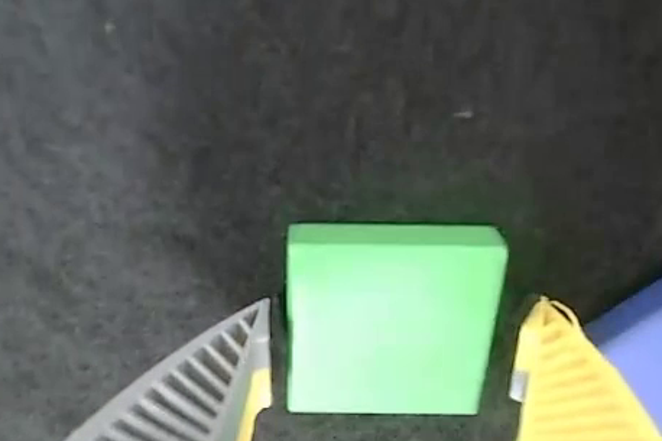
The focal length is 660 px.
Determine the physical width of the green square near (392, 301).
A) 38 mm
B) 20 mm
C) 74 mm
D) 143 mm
A
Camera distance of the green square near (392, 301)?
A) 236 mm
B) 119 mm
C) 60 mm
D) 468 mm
B
